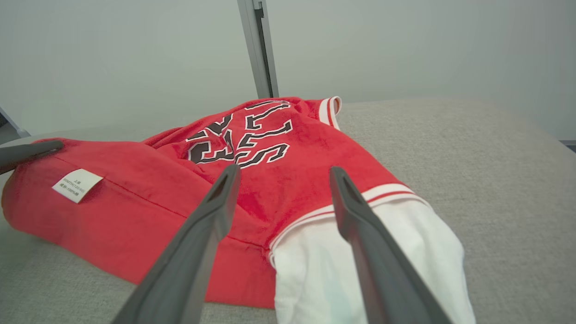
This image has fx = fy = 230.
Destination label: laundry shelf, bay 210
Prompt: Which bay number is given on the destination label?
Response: The label gives bay 210.

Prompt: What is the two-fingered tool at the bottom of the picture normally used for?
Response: It is used for grasping and holding objects.

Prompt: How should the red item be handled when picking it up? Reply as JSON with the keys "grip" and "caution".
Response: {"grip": "pinch a fold of the fabric gently", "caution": "avoid pulling on the white tag or stretching the cloth"}

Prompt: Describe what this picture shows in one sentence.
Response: A red and white garment with black, white-outlined lettering lies spread on a grey surface, with two dark gripper fingers in the foreground.

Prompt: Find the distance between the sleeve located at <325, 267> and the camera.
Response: About 13.2 cm

